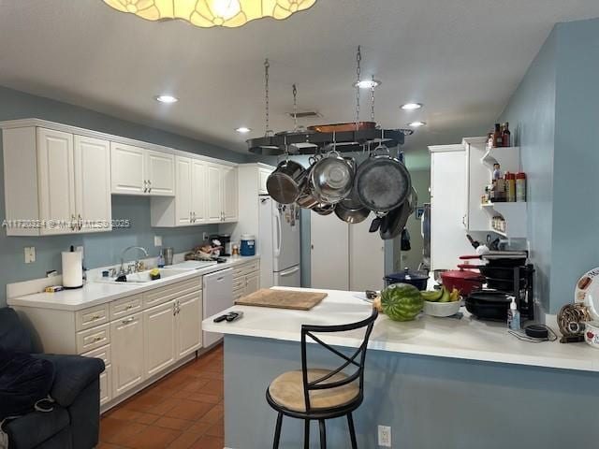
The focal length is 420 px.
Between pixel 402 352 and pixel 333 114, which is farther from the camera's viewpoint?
pixel 333 114

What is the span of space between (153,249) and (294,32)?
3113 mm

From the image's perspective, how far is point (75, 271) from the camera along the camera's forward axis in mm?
3303

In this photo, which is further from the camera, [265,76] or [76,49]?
[265,76]

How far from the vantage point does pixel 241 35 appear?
2.15m

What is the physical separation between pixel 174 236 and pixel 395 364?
3368mm

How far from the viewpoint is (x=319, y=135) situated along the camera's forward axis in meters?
2.49

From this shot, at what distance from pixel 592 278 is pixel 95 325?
306 cm

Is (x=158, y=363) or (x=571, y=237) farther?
(x=158, y=363)

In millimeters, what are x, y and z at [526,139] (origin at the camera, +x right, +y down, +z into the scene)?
(1470, -549, 2695)

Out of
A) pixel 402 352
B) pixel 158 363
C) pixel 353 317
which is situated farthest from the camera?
pixel 158 363

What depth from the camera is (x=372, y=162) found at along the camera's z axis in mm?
2371

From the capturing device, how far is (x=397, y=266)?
264 inches

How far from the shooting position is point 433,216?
4.24 meters

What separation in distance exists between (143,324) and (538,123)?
3.21 metres

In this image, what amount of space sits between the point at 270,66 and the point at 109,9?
39.4 inches

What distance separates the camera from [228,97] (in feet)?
10.9

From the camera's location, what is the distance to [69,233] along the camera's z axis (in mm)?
3160

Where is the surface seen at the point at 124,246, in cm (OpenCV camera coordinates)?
(-173, 22, 410)

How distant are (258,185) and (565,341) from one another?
13.5ft

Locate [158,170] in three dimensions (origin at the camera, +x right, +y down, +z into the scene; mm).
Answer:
(-1408, -538, 4160)

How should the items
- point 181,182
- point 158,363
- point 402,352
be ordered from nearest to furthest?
point 402,352, point 158,363, point 181,182

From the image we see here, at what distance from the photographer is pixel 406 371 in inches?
84.9
